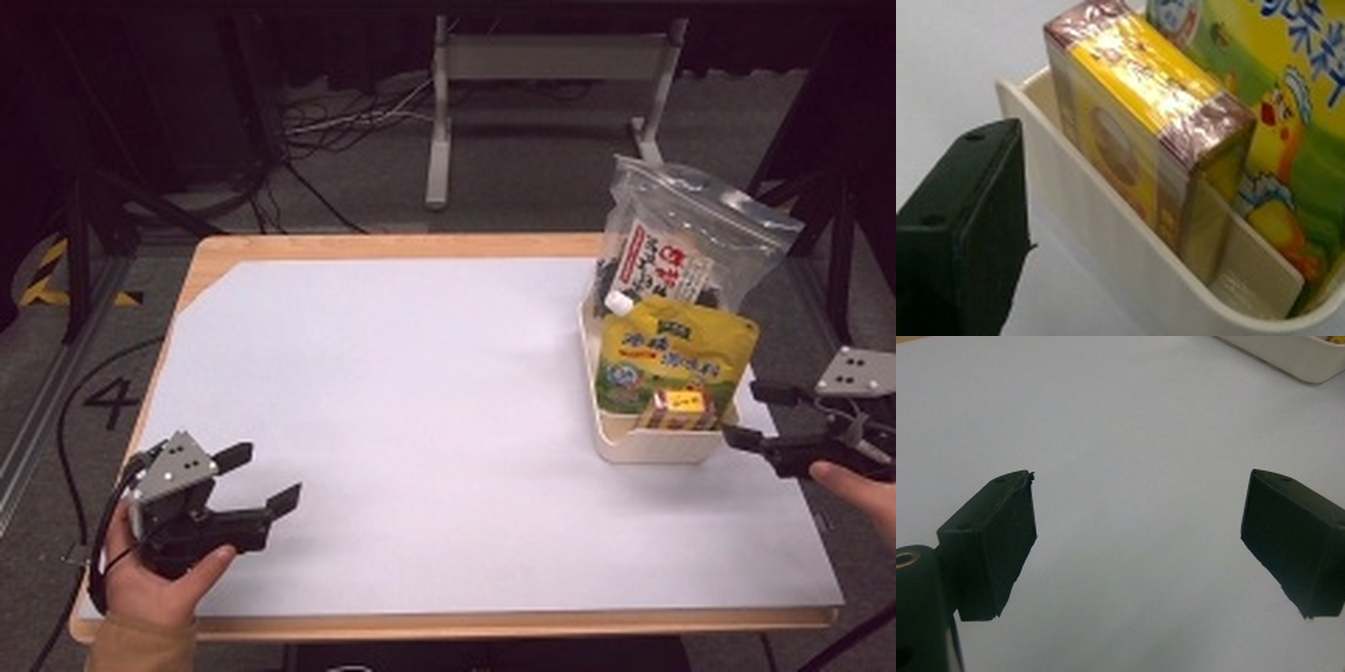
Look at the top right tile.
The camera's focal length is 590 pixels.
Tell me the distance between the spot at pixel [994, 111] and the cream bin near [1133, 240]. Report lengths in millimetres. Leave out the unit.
146
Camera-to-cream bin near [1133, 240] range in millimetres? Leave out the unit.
179
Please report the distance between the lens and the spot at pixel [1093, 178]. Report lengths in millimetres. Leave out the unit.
177
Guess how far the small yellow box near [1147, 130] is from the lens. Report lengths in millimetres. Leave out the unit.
160
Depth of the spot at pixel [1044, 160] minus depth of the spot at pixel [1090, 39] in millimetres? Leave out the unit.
36
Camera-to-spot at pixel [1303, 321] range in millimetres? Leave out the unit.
151
